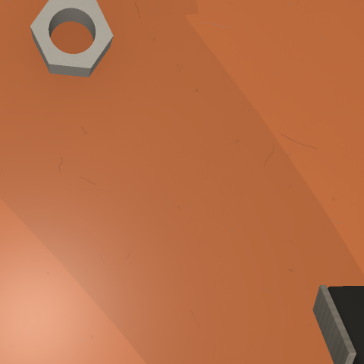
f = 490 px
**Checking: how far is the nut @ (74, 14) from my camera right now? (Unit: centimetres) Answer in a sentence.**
Looking through the camera, the nut @ (74, 14) is about 22.5 cm away.

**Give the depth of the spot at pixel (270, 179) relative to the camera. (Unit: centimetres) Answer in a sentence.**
In camera coordinates, the spot at pixel (270, 179) has a depth of 25.6 cm.

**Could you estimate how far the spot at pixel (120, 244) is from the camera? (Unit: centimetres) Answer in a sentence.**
The photo places the spot at pixel (120, 244) at a depth of 23.7 cm.

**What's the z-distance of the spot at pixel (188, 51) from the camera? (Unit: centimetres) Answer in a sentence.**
The camera sees the spot at pixel (188, 51) at a depth of 24.8 cm.

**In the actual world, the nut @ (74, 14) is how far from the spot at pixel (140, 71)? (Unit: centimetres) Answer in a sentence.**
The nut @ (74, 14) and the spot at pixel (140, 71) are 4.1 cm apart.

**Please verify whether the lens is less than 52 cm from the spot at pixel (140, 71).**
yes

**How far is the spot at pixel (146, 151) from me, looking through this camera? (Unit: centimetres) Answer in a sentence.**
The camera depth at the spot at pixel (146, 151) is 24.1 cm.

